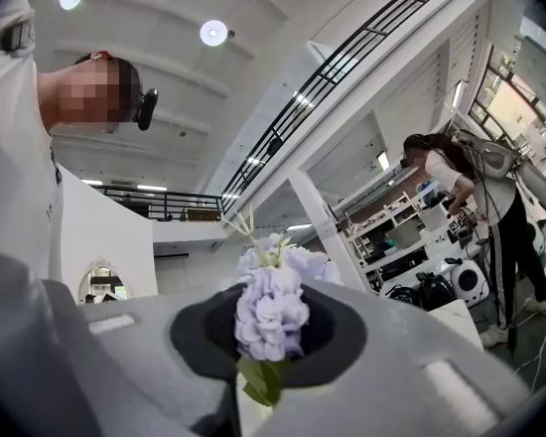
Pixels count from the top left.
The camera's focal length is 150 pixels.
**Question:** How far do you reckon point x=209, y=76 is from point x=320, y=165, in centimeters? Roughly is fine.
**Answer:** ~421 centimeters

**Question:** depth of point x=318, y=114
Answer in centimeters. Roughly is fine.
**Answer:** ~175 centimeters

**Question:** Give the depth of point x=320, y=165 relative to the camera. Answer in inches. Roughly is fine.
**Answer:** ~110 inches

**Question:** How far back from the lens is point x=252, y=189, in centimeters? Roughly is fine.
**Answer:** ~278 centimeters

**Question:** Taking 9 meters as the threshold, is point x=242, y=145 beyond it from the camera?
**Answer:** No

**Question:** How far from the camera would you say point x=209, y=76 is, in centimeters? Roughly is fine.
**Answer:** ~313 centimeters

